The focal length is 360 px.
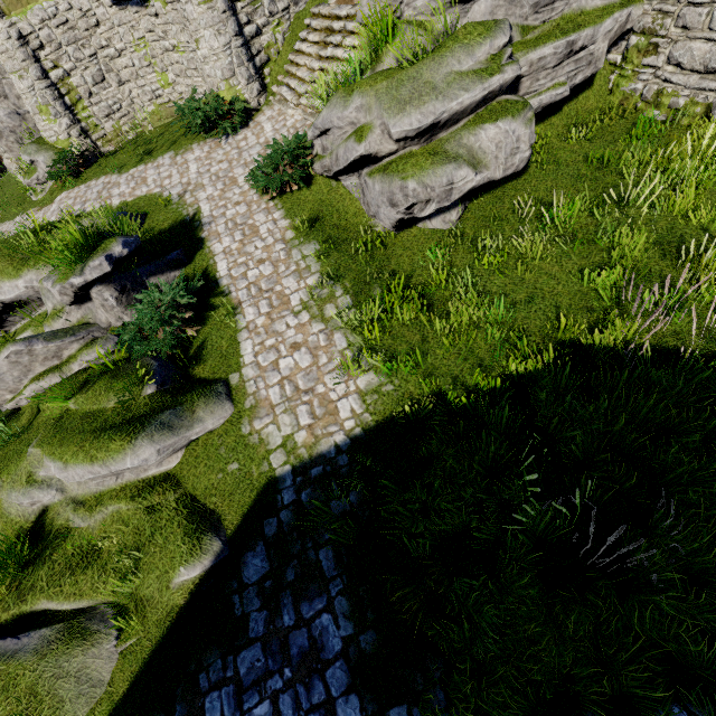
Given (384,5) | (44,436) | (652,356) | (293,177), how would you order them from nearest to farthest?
1. (652,356)
2. (44,436)
3. (384,5)
4. (293,177)

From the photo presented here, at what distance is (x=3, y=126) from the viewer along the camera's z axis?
15.2 meters

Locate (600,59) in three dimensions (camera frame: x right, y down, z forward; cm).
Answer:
(504, -620, 745)

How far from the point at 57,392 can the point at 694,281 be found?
10.9 meters

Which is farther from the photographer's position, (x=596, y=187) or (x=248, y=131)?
(x=248, y=131)

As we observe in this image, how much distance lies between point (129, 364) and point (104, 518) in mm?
2848

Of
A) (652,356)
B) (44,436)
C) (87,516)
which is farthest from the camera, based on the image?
(44,436)

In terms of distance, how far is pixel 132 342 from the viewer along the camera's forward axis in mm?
7195

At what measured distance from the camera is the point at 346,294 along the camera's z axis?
279 inches

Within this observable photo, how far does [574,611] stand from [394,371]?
3654 mm

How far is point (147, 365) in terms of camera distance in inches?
265

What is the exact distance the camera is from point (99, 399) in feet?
20.8

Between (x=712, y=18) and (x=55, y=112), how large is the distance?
20.5 m

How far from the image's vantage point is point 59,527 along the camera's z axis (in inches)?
224

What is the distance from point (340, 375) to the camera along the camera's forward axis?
5.95 meters

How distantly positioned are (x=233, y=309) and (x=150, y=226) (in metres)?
5.06

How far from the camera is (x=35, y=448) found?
19.6 feet

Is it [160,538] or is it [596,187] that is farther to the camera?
[596,187]

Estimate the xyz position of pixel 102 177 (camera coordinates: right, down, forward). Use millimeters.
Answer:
(-9472, -6695, 13266)

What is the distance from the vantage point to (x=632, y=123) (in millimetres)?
8062

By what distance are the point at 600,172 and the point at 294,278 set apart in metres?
6.74

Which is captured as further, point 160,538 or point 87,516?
point 87,516

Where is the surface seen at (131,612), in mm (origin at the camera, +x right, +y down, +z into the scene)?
(-3127, 3513, 4941)
